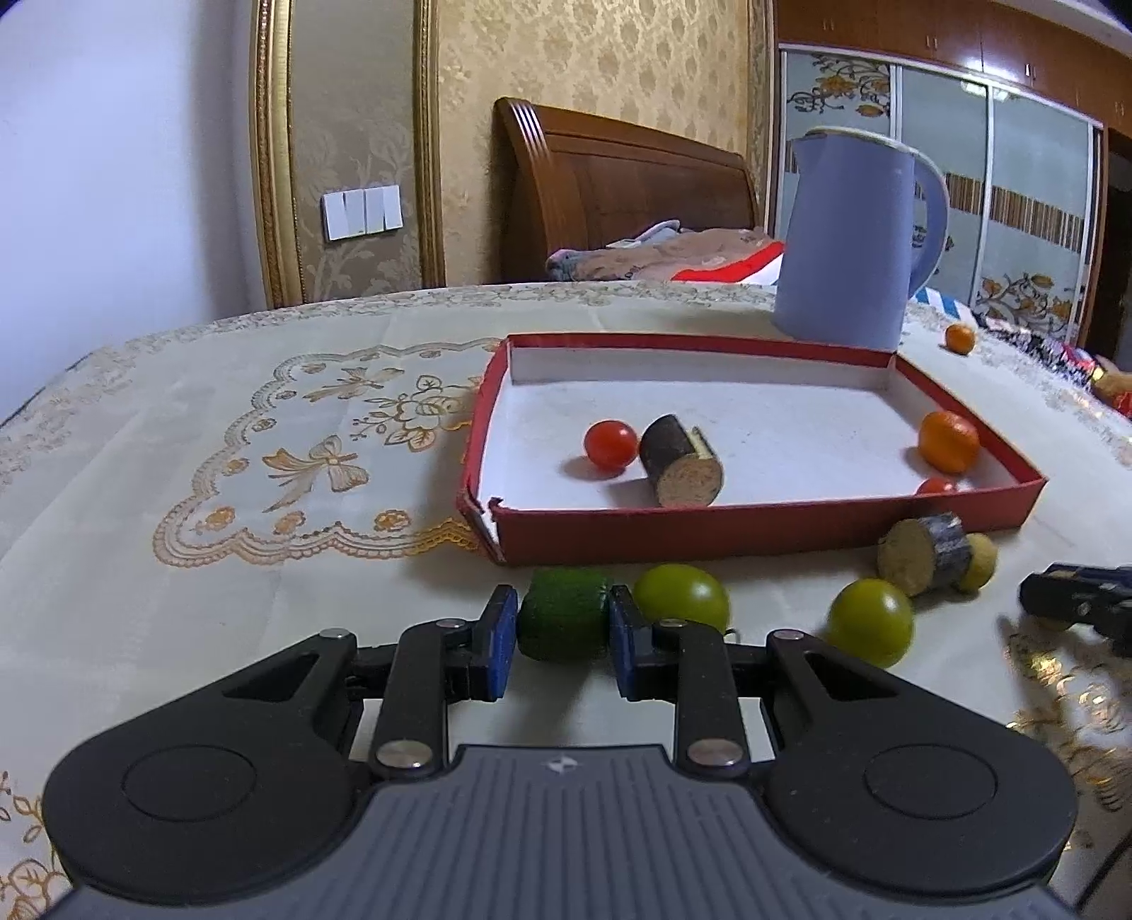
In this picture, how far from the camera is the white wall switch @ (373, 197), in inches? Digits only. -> 34.1
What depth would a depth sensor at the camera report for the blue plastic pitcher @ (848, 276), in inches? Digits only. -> 17.5
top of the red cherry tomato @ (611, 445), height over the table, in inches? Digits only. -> 1.0
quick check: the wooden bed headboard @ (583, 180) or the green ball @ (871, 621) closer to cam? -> green ball
